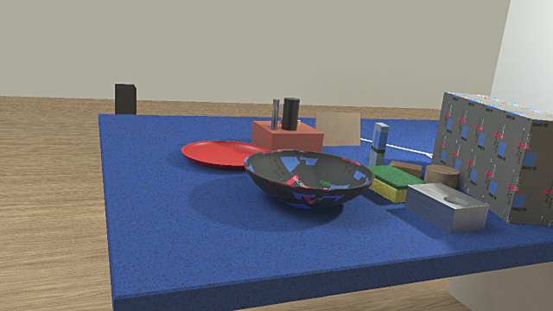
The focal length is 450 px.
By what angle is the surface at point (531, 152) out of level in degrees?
90
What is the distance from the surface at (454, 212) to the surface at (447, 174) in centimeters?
18.2
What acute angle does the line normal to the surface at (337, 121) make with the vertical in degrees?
76
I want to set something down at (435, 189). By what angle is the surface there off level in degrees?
0
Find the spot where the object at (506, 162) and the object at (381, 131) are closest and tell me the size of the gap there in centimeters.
12.5
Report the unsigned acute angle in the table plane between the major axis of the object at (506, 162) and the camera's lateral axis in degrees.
87
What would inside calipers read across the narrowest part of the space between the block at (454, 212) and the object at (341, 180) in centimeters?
4.8
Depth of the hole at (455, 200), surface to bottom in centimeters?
0.6
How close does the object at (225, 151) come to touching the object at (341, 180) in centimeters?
3.7
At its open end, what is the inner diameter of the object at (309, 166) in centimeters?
16.6
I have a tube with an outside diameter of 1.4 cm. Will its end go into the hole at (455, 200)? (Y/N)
Y
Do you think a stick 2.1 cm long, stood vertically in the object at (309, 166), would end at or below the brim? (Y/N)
Y
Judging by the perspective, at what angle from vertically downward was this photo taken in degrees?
75
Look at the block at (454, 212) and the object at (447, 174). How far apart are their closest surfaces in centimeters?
8.3
